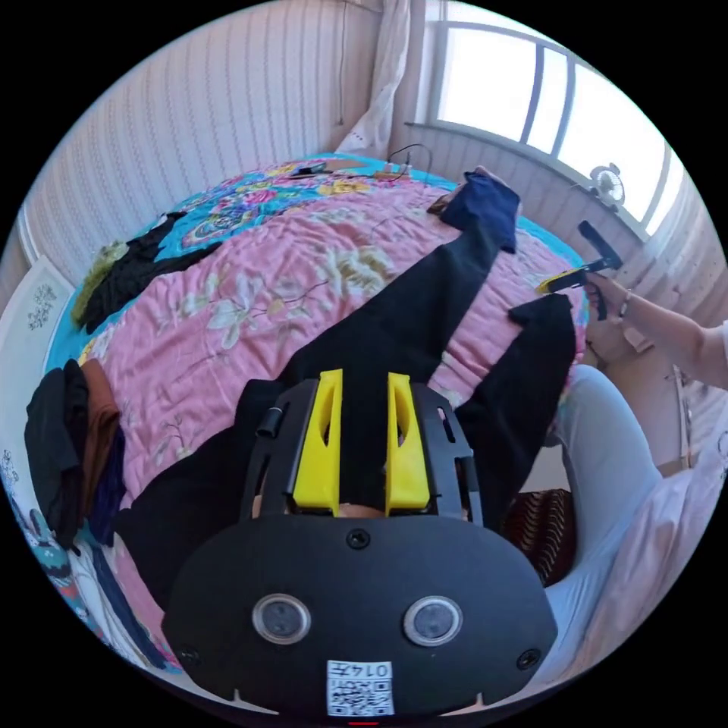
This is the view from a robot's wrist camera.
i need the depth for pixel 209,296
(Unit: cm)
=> 34.5
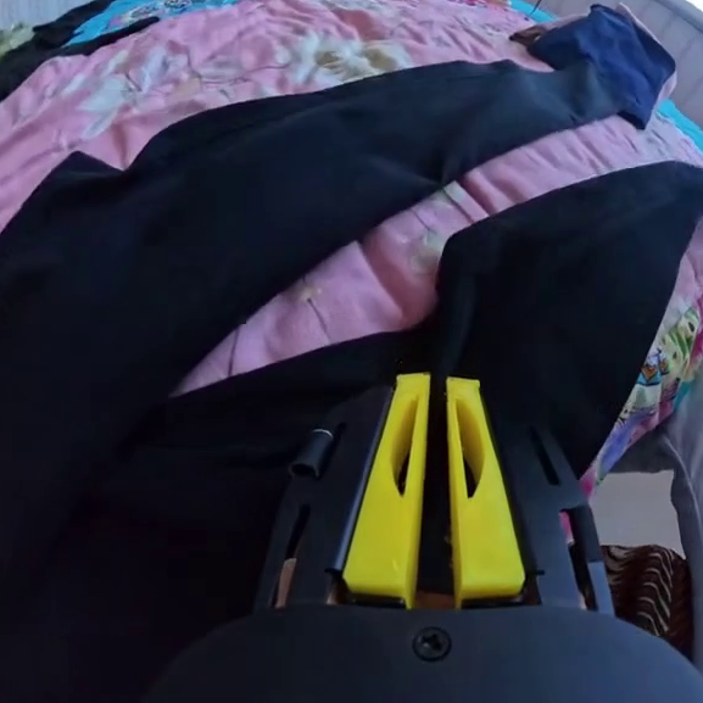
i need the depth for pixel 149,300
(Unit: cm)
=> 16.9
